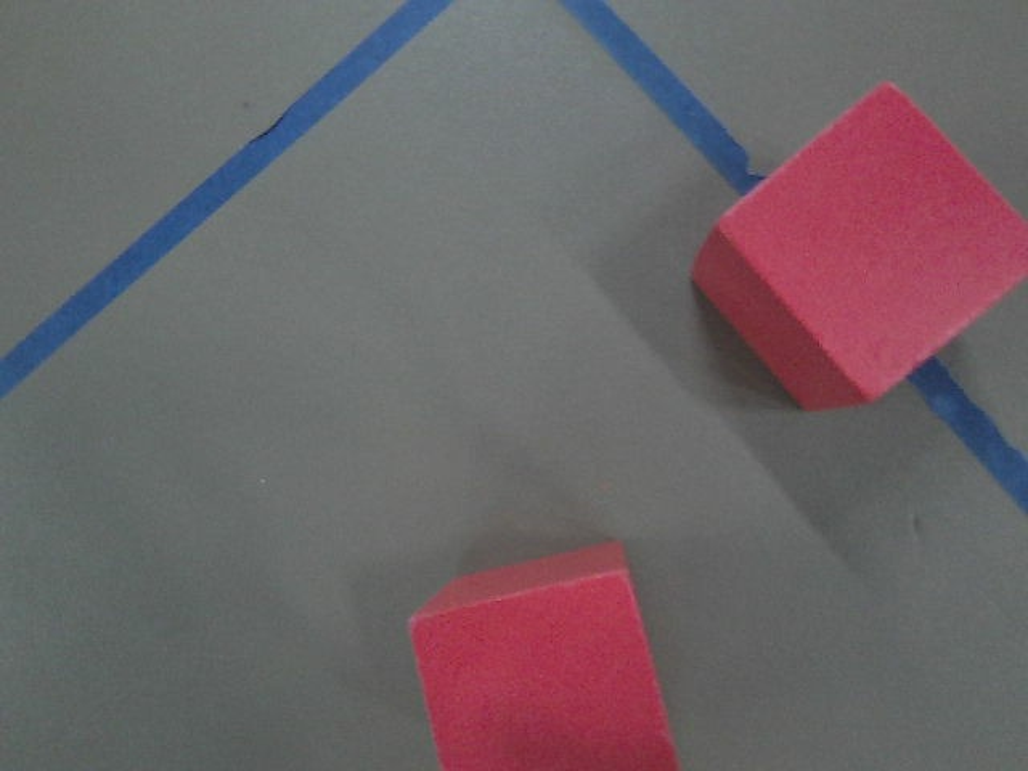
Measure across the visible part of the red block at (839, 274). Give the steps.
Actual size ≈ 6.1 cm
Edges: (754, 348), (969, 164)
Size in the image = √((969 − 754)² + (348 − 164)²) = 283 px
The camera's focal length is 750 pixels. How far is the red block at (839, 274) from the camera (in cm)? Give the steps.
Distance = focal length × actual size ÷ size in the image = 750 × 6.1 ÷ 283 = 16.2 cm
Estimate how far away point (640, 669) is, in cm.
14.9
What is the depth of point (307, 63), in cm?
22.5
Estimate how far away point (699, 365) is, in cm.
20.5
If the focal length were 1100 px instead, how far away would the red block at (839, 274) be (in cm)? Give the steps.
Distance = focal length × actual size ÷ size in the image = 1100 × 6.1 ÷ 283 = 23.7 cm
